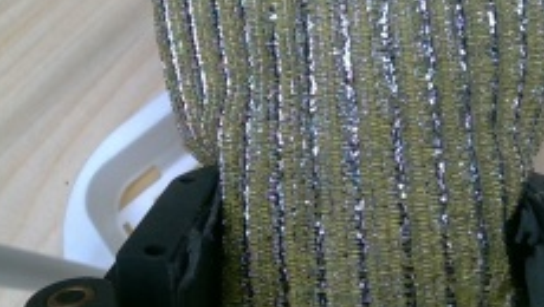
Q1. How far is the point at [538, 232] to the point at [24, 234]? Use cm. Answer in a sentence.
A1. The distance from the point at [538, 232] to the point at [24, 234] is 15.0 cm.

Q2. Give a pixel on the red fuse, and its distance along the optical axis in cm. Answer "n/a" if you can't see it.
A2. n/a

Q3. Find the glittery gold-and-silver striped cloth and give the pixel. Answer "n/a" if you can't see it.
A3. [363, 95]

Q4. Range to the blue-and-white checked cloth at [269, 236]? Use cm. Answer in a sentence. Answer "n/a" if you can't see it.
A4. n/a

